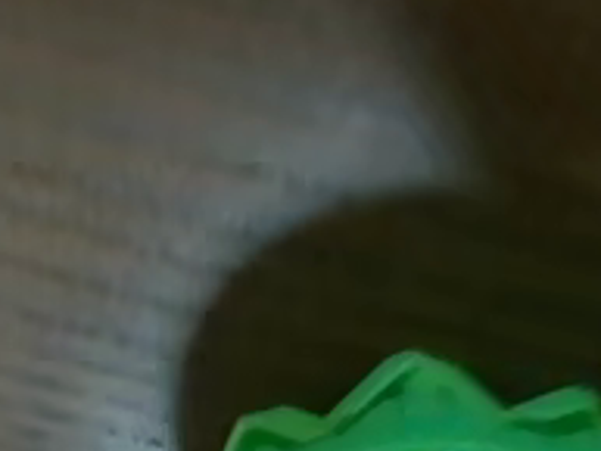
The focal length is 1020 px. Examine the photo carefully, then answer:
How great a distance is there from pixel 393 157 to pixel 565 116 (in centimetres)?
1.4

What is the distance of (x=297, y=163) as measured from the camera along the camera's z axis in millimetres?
85

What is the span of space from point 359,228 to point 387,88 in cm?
1.2

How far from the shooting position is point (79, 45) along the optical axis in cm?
8.3

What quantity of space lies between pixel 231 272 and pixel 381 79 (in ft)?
0.07

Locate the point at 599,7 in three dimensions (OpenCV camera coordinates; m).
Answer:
(0.023, -0.017, 0.078)

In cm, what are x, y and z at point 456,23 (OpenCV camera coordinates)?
(1.2, -1.6, 7.9)

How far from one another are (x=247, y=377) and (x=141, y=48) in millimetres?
31

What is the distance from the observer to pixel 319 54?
8.1 cm

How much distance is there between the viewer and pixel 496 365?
0.297ft

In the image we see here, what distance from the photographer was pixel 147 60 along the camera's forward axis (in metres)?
0.08

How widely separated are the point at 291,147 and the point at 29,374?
0.03 metres

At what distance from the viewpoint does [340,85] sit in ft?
0.27

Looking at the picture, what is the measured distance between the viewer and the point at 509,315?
89mm

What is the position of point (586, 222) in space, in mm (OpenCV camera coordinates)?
(24, 0, 85)

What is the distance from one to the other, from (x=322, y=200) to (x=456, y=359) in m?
0.02

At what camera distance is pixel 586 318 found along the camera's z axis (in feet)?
0.29

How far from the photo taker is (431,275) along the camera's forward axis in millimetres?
88
